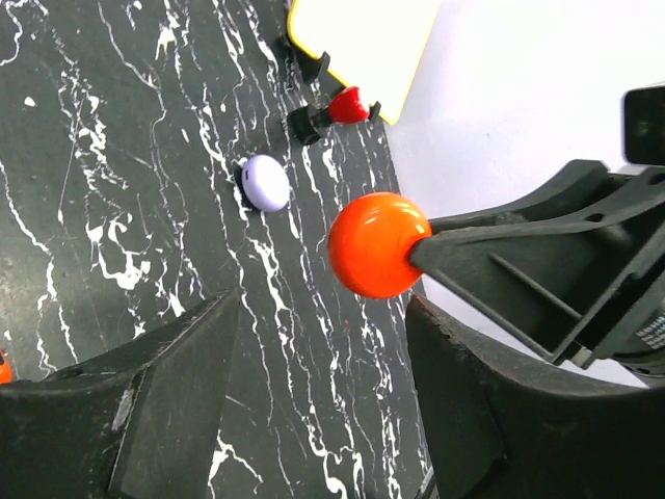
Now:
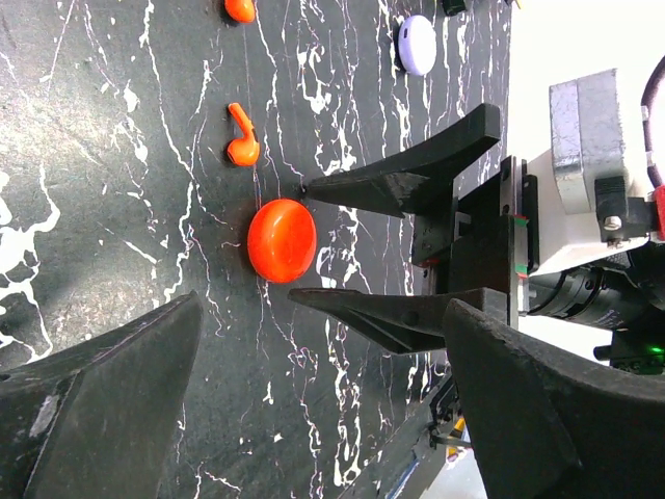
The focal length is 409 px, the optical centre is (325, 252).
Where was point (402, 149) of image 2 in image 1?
[273, 290]
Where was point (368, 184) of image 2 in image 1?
hidden
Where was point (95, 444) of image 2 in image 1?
on the gripper
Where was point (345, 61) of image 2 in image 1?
[167, 221]
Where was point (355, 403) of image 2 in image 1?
out of view
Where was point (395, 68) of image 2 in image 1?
[244, 209]
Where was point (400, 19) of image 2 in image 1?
[242, 161]
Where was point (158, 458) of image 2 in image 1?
on the gripper
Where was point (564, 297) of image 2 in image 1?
moved
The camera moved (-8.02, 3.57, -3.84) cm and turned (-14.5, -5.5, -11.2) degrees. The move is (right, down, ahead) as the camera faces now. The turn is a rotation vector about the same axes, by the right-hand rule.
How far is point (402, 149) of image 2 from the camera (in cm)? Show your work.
In image 1: (273, 290)
Lens distortion: small
With the camera's turn undone = (273, 290) rotated by (14.5, 5.5, 11.2) degrees = (316, 179)
Parallax in x = 316 - 402 = -86 px
Pixels from centre = 316 - 325 = -9 px
Depth = (focal length * move right - pixels from centre * move ahead) / parallax = (409 * (-8.02) - (-9) * (-3.84)) / (-86) = (-3280.18 - 34.56) / (-86) = -3314.74 / (-86) = 38.5 cm
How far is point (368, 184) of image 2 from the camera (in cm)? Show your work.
In image 1: hidden, so can't triangulate
Estimated depth ≈ 24.8 cm
